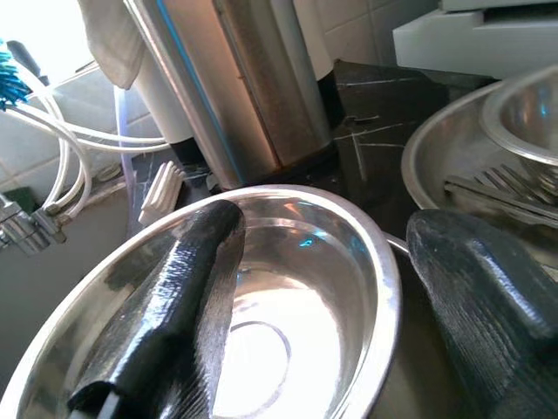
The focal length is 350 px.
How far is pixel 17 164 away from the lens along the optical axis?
442mm

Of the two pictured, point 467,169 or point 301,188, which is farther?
point 467,169

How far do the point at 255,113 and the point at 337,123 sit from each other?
0.388ft

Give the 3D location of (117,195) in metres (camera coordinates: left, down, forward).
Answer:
(0.210, -0.011, 0.448)

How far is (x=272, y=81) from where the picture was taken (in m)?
0.269

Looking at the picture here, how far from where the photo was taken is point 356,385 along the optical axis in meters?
0.087

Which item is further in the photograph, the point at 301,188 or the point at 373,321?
the point at 301,188

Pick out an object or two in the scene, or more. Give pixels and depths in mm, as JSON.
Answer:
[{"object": "bowl", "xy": [288, 332], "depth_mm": 154}]

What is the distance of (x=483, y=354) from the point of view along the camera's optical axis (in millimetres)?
64

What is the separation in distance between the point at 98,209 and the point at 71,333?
0.325 m

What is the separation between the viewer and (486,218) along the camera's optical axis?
163 mm

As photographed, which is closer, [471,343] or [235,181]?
[471,343]

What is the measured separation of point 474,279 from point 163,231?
0.161 metres

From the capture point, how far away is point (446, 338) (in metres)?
0.079

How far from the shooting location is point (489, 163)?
194 millimetres

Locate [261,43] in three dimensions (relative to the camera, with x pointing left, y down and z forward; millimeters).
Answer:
(14, -119, 255)

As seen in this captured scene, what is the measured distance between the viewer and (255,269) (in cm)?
17.5

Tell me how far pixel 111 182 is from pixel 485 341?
46.7 centimetres
